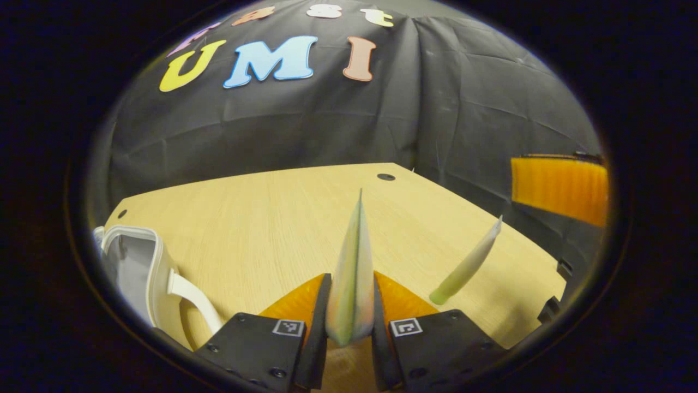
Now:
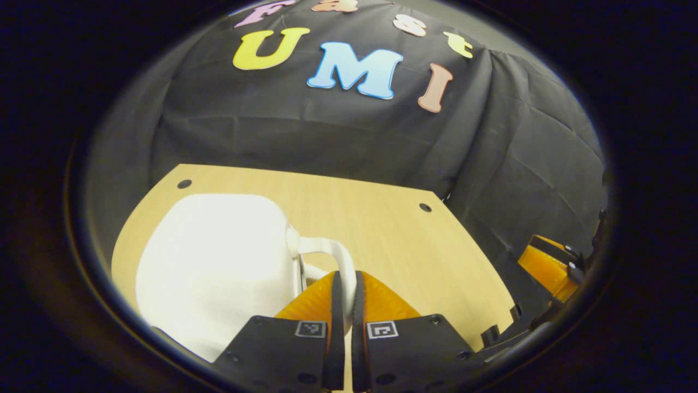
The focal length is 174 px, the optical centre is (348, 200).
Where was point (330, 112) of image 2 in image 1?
[250, 106]
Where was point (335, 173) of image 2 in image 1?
[273, 171]
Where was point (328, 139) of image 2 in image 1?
[254, 135]
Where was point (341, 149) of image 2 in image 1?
[271, 142]
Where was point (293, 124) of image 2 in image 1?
[217, 129]
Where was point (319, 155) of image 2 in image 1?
[250, 155]
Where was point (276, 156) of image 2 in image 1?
[208, 169]
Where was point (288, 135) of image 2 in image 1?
[214, 142]
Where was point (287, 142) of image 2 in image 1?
[215, 150]
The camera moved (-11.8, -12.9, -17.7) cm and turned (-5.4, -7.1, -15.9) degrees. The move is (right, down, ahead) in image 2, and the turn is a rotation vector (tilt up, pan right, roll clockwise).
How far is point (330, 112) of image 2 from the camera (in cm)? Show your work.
In image 1: (250, 106)
Lens distortion: too large to triangulate
Depth ≈ 72.8 cm
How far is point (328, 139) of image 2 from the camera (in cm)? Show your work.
In image 1: (254, 135)
Lens distortion: too large to triangulate
Depth ≈ 81.0 cm
